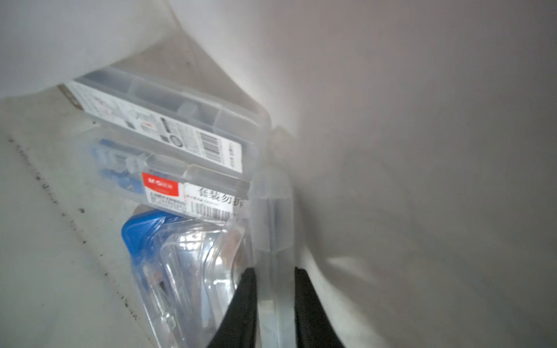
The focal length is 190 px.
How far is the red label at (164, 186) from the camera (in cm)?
10.0
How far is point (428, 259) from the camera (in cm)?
6.8
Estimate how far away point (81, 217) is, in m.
0.13
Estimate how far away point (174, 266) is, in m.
0.13
